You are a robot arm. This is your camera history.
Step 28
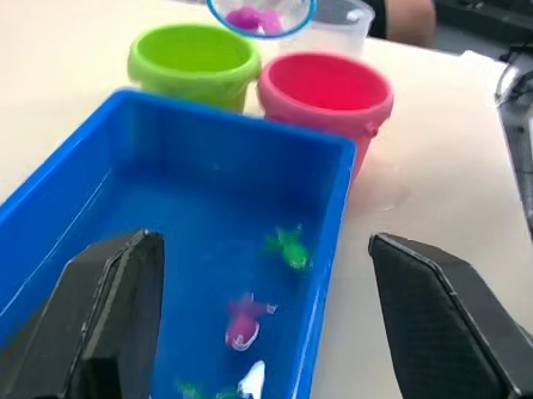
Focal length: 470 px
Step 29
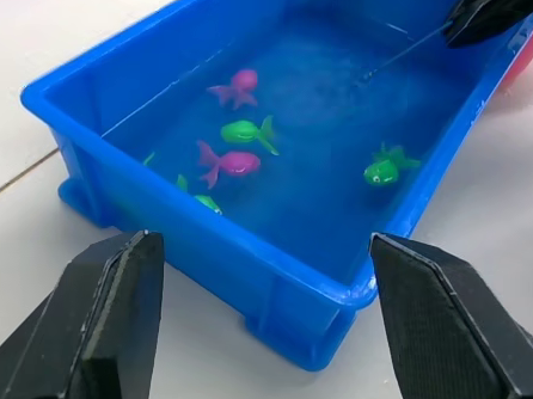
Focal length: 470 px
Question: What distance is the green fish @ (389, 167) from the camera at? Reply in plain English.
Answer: I'd say 0.302m.

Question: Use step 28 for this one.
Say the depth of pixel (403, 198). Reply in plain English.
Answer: I'd say 0.441m.

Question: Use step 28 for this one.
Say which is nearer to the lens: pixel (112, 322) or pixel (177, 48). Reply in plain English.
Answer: Pixel (112, 322) is nearer.

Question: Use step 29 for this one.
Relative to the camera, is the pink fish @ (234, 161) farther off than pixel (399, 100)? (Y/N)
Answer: N

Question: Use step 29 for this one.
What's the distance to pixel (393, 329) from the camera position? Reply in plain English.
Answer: 0.088m or so.

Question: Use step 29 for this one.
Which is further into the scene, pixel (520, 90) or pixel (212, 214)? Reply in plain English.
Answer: Pixel (520, 90) is further away.

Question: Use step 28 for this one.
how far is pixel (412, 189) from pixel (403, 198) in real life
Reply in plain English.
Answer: Somewhere around 0.021m.

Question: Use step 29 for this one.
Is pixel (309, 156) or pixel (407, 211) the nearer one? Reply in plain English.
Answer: pixel (407, 211)

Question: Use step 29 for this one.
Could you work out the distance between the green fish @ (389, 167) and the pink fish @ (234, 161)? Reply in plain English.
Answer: Somewhere around 0.098m.

